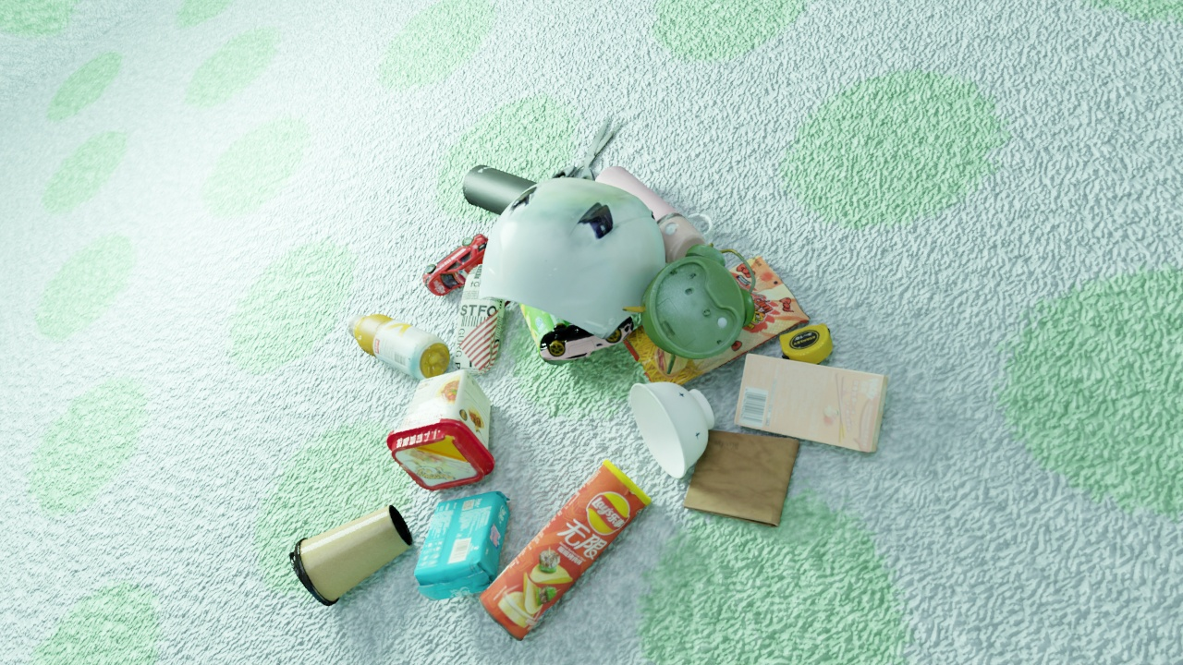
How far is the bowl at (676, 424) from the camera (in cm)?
97.2
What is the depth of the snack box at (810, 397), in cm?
93.7
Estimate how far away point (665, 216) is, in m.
1.138
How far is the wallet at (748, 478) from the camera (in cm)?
94.6
